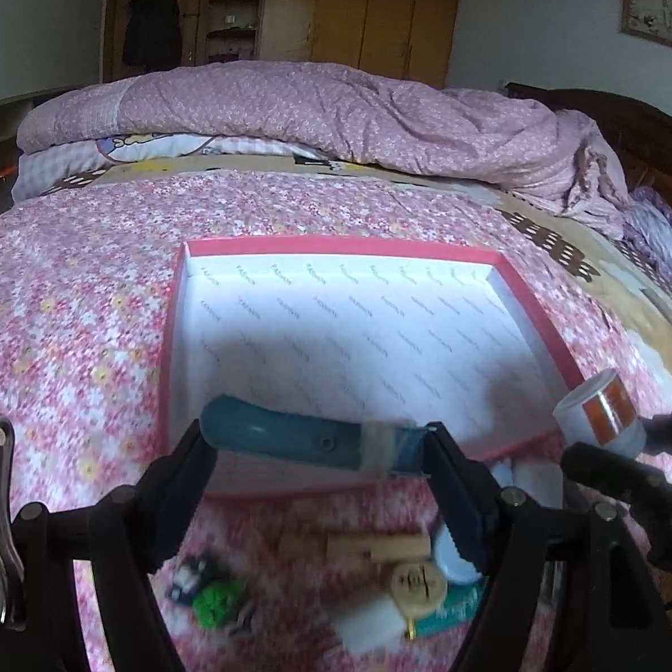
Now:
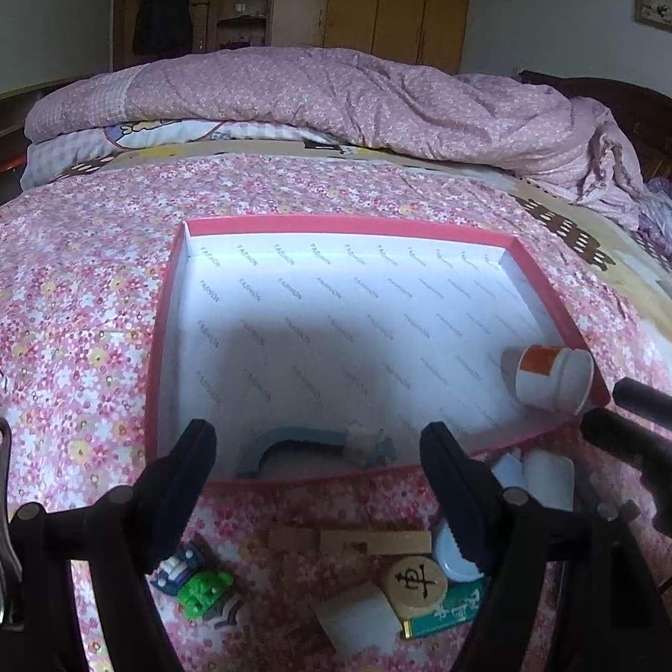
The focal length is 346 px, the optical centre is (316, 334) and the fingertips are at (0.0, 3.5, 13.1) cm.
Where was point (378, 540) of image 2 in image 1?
[380, 546]
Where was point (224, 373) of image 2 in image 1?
[228, 390]
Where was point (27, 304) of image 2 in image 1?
[27, 320]
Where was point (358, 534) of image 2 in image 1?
[361, 541]
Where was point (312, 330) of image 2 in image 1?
[310, 349]
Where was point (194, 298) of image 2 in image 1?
[196, 318]
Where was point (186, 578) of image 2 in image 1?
[199, 589]
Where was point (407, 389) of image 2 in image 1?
[403, 403]
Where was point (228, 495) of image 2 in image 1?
[238, 507]
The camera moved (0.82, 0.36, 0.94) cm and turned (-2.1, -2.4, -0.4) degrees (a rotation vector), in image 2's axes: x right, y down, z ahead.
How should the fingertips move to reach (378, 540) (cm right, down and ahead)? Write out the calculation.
In image 1: (380, 546)
Lens distortion: too large to triangulate
Depth ~ 13.5 cm
Right of the camera ~ 2.8 cm
Down from the camera ~ 9.3 cm
From the fingertips = (right, down, depth) - fingertips = (2.8, 9.3, 13.5) - (0.0, 3.5, 13.1) = (2.8, 5.8, 0.4) cm
Between the fingers? no
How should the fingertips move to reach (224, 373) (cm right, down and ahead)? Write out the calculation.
In image 1: (228, 390)
Lens distortion: small
Without the rotation = (228, 390) rotated by (2.1, 2.4, 0.4) degrees = (243, 376)
Parallax in x = 243 - 224 = 19 px
Pixels from centre = 243 - 316 = -73 px
Depth = (focal length * move right - pixels from centre * move ahead) / parallax = (346 * 0.82 - (-73) * 0.94) / 19 = (283.72 - (-68.62)) / 19 = 352.34 / 19 = 18.5 cm
Right of the camera ~ -5.1 cm
Down from the camera ~ 2.2 cm
From the fingertips = (right, down, depth) - fingertips = (-5.1, 2.2, 18.5) - (0.0, 3.5, 13.1) = (-5.1, -1.3, 5.4) cm
Between the fingers? no
